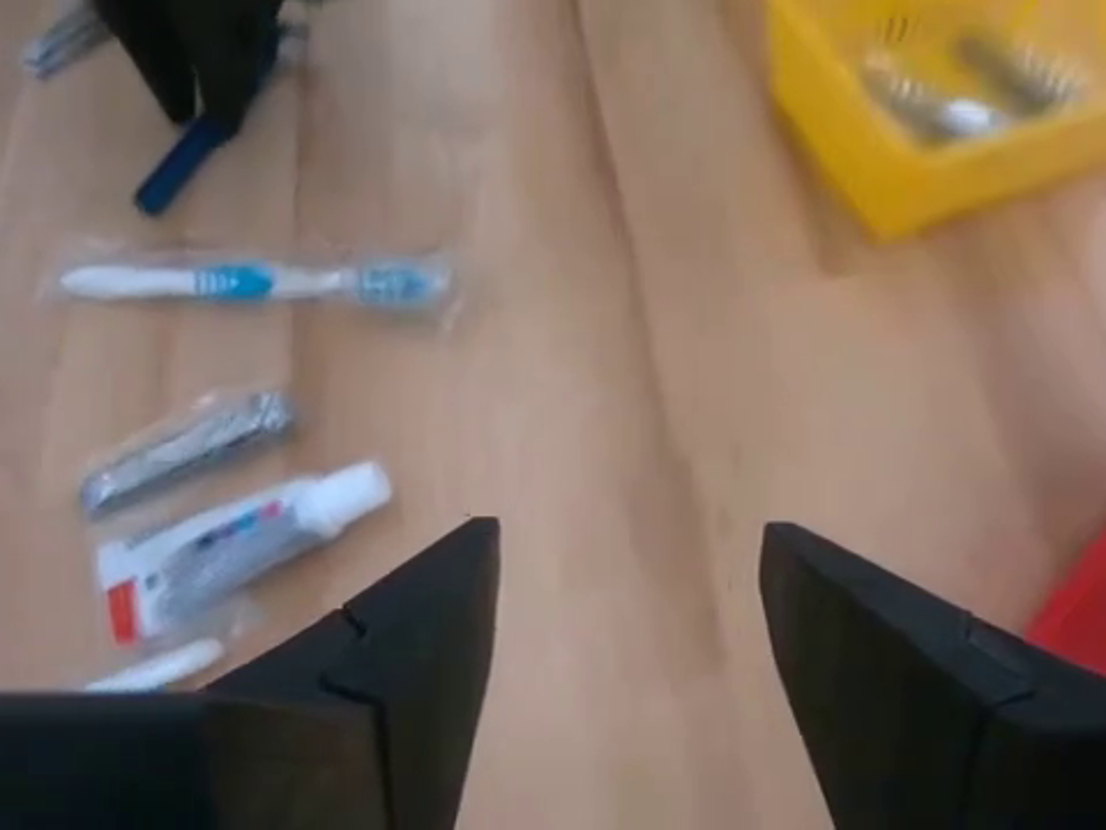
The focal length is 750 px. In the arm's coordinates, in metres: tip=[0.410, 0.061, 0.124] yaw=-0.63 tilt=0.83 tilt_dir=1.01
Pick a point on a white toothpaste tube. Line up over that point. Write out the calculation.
White toothpaste tube: at (233, 542)
Going straight down, the gripper lands at: (641, 681)
Error right in the image: about -0.128 m
Error up in the image: about 0.040 m
Image right, in the arm's axes = (cos(yaw), sin(yaw)) = (cos(-0.63), sin(-0.63)) = (0.808, -0.589)
Image up, in the arm's axes = (-sin(yaw), cos(yaw)) = (0.589, 0.808)
Move = error right * image right + error up * image up = -0.128 * (0.808, -0.589) + 0.040 * (0.589, 0.808) = (-0.080, 0.108) m
Goal = tip + move = (0.410, 0.061) + (-0.080, 0.108) = (0.330, 0.169) m
Distance to move = sqrt((-0.080)^2 + 0.108^2) = 0.134 m
Already lined up (within 0.02 m)? 0.134 >= 0.02, so no
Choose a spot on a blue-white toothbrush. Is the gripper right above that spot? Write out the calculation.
Blue-white toothbrush: at (261, 282)
Going straight down, the gripper lands at: (641, 681)
Error right in the image: about -0.143 m
Error up in the image: about 0.147 m
Image right, in the arm's axes = (cos(yaw), sin(yaw)) = (cos(-0.63), sin(-0.63)) = (0.808, -0.589)
Image up, in the arm's axes = (-sin(yaw), cos(yaw)) = (0.589, 0.808)
Move = error right * image right + error up * image up = -0.143 * (0.808, -0.589) + 0.147 * (0.589, 0.808) = (-0.029, 0.203) m
Goal = tip + move = (0.410, 0.061) + (-0.029, 0.203) = (0.381, 0.264) m
Distance to move = sqrt((-0.029)^2 + 0.203^2) = 0.205 m
Lined up (within 0.02 m)? 0.205 >= 0.02, so no
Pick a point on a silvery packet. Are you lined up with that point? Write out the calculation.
Silvery packet: at (185, 450)
Going straight down, the gripper lands at: (641, 681)
Error right in the image: about -0.157 m
Error up in the image: about 0.076 m
Image right, in the arm's axes = (cos(yaw), sin(yaw)) = (cos(-0.63), sin(-0.63)) = (0.808, -0.589)
Image up, in the arm's axes = (-sin(yaw), cos(yaw)) = (0.589, 0.808)
Move = error right * image right + error up * image up = -0.157 * (0.808, -0.589) + 0.076 * (0.589, 0.808) = (-0.082, 0.154) m
Goal = tip + move = (0.410, 0.061) + (-0.082, 0.154) = (0.328, 0.215) m
Distance to move = sqrt((-0.082)^2 + 0.154^2) = 0.174 m
Lined up (within 0.02 m)? 0.174 >= 0.02, so no
